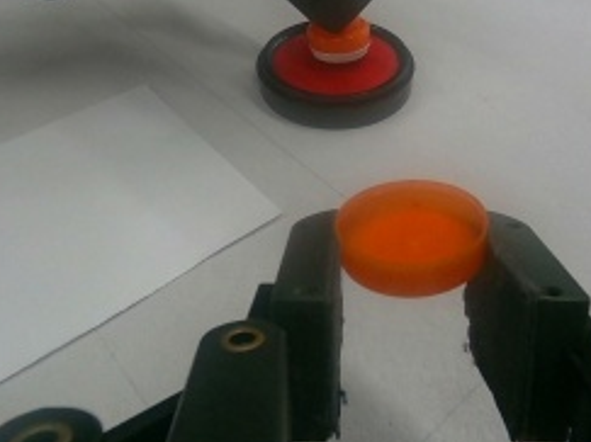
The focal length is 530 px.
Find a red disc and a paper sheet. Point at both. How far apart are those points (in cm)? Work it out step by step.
Red disc: pixel (314, 76), depth ≈ 22.3 cm
Paper sheet: pixel (3, 251), depth ≈ 17.5 cm
Gap in the image plane ≈ 12.3 cm
Depth gap = 22.3 − 17.5 = 4.8 cm
Distance = √(gap in the image plane² + depth gap²) = √(12.3² + 4.8²) = 13.2 cm
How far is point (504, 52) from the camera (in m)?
0.260
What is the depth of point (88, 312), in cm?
16.0
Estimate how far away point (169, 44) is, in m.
0.260
